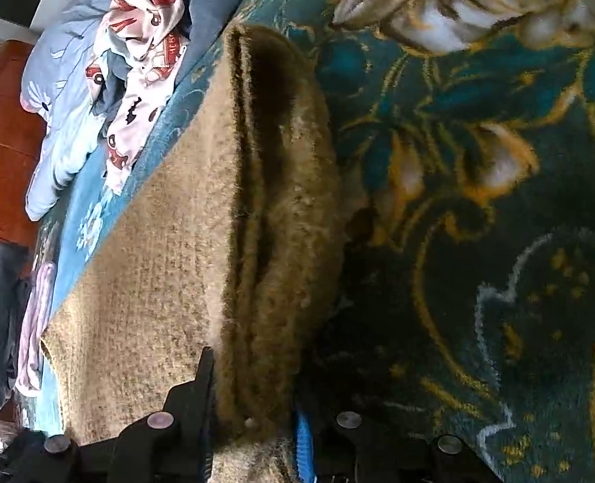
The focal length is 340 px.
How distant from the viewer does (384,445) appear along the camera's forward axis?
0.220 ft

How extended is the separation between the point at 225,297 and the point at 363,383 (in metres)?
0.06

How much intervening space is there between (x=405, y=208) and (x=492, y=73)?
0.07 metres

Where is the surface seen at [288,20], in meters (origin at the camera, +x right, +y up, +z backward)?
(-0.001, 0.184, -0.237)

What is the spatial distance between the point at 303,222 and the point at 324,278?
0.070 ft

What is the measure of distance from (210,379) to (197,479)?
36 mm

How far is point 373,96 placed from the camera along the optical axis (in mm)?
151

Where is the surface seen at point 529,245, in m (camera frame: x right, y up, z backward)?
(0.073, 0.001, -0.087)

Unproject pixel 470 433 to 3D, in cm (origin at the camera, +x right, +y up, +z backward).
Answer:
(5.5, -5.6, -8.1)

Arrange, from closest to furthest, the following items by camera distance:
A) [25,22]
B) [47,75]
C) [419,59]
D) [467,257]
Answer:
[467,257] < [419,59] < [47,75] < [25,22]

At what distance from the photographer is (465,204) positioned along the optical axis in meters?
0.11

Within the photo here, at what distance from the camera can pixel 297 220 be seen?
0.12 meters

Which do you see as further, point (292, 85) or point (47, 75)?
point (47, 75)

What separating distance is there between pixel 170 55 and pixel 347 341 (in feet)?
1.38

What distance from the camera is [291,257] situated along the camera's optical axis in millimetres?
115

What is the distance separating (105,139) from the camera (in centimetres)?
46.2

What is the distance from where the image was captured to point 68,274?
1.713 feet

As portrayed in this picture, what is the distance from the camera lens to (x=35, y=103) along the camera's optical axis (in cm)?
96.0

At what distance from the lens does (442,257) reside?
0.11 m

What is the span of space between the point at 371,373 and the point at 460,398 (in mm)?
34

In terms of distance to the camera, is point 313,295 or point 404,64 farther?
point 404,64

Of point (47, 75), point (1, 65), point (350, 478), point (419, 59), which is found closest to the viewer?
point (350, 478)

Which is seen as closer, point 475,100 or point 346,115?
point 475,100
